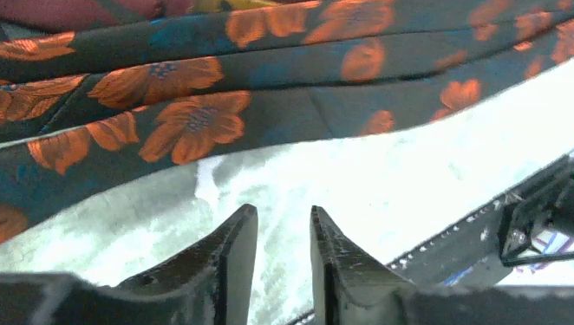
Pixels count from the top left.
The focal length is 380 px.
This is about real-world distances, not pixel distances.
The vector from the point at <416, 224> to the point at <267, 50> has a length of 18.9 centimeters.
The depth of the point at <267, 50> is 14.3 centimeters.
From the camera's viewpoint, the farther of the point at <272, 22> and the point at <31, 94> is the point at <272, 22>.
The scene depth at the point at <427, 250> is 29.4 centimeters.
